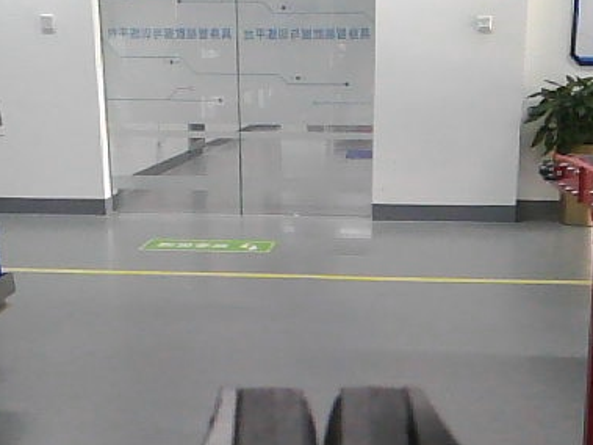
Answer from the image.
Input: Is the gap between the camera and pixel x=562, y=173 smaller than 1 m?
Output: no
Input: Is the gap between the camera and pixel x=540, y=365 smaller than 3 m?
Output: yes
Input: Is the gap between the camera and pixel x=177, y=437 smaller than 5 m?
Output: yes
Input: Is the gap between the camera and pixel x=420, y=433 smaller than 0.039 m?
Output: no
